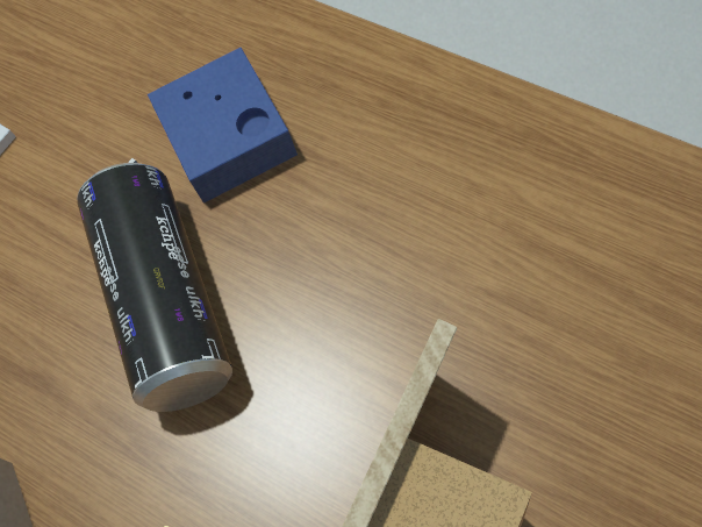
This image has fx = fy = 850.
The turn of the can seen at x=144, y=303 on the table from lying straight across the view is 69°.
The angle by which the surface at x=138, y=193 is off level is 30°.
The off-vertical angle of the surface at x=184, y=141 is 90°.
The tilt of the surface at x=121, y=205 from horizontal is 6°.
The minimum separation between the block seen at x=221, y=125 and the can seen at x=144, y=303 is 11mm.
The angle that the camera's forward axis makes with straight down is 26°.
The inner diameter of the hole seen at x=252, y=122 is 20mm.
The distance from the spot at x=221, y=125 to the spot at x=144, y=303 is 127mm.
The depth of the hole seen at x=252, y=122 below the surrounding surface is 8mm.
